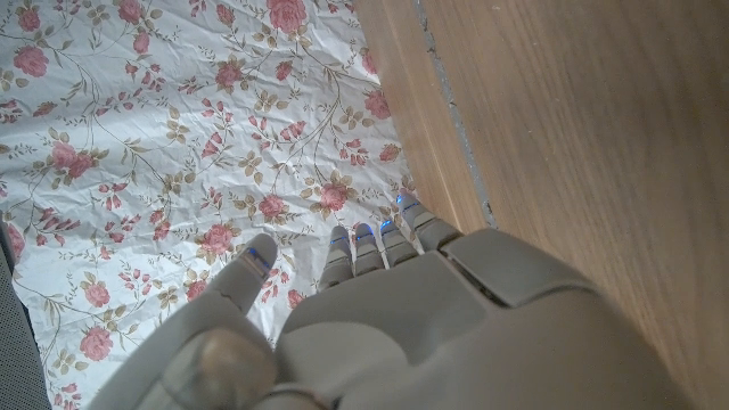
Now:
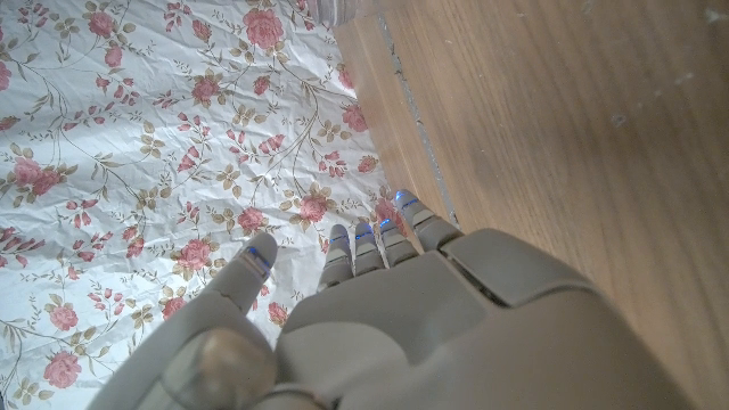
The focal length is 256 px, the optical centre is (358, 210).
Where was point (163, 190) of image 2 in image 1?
[188, 175]
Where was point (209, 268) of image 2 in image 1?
[230, 253]
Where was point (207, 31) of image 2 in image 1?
[231, 15]
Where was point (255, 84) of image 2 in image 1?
[278, 70]
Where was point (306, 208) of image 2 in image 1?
[327, 197]
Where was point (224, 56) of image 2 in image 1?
[247, 41]
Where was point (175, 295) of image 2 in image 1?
[199, 278]
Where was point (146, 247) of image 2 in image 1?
[171, 231]
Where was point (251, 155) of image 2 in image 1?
[272, 141]
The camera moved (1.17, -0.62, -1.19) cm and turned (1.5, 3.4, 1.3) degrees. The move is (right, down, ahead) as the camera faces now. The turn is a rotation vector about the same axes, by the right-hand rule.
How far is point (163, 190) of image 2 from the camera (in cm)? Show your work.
Match in image 1: (188, 175)
Lens distortion: small
Corrected for the turn = (188, 175) rotated by (-1.5, -3.4, -1.3) degrees = (165, 185)
Parallax in y = 185 - 190 = -5 px, too small to triangulate
Estimated depth ≈ 51.3 cm
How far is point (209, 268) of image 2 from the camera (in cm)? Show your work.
Match in image 1: (230, 253)
Lens distortion: small
Corrected for the turn = (230, 253) rotated by (-1.5, -3.4, -1.3) degrees = (211, 265)
Parallax in y = 265 - 268 = -3 px, too small to triangulate
Estimated depth ≈ 48.2 cm
